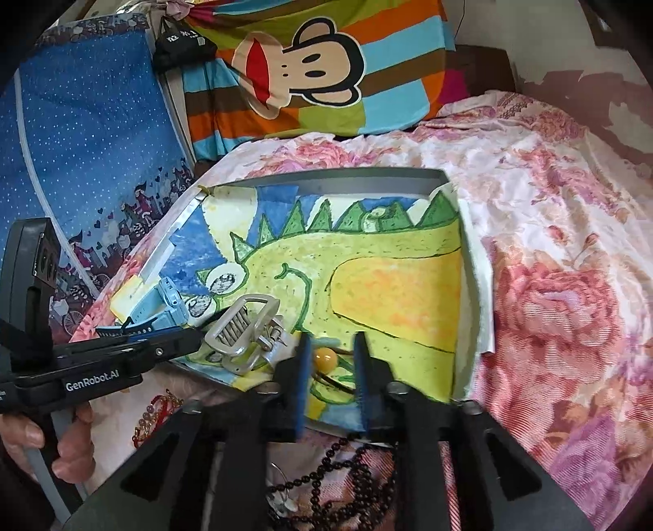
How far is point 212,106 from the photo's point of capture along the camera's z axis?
1.03 metres

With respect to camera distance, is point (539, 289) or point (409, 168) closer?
point (539, 289)

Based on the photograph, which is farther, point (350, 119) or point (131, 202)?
point (350, 119)

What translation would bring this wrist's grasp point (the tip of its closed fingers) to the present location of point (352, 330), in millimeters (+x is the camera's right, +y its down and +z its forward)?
(17, 5, 57)

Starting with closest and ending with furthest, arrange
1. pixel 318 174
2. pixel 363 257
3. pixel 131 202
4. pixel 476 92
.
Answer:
pixel 363 257
pixel 318 174
pixel 131 202
pixel 476 92

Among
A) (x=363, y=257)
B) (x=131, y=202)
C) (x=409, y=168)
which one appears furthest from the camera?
(x=131, y=202)

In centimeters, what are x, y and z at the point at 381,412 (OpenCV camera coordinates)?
(1.8, 4.4, 7.2)

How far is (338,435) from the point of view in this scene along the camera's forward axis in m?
0.14

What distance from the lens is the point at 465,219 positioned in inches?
7.46

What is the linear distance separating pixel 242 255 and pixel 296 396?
22.3cm

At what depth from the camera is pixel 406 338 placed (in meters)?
0.17

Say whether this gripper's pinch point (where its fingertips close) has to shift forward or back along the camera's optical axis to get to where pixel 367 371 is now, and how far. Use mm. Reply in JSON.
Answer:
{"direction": "back", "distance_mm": 37}

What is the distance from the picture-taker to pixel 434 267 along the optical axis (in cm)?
19.8

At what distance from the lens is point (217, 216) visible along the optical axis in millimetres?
335

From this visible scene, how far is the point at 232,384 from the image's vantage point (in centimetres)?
14.6

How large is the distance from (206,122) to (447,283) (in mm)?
1434

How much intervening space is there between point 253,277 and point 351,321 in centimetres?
11.3

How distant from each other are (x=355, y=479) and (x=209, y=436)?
11.5cm

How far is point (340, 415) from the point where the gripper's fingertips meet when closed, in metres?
0.04

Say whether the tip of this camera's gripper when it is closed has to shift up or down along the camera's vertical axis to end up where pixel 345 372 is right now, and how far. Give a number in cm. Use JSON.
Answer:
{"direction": "down", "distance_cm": 2.8}

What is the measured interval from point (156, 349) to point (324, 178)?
0.853ft

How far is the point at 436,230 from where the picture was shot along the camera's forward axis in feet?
0.70

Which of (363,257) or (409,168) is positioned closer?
(363,257)

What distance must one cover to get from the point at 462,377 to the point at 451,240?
0.395ft

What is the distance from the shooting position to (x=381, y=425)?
6.7cm

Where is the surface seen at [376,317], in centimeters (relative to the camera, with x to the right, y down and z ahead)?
(3.7, 3.2, 19.0)

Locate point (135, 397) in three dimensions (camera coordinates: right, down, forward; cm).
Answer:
(-19.8, 12.5, 17.8)
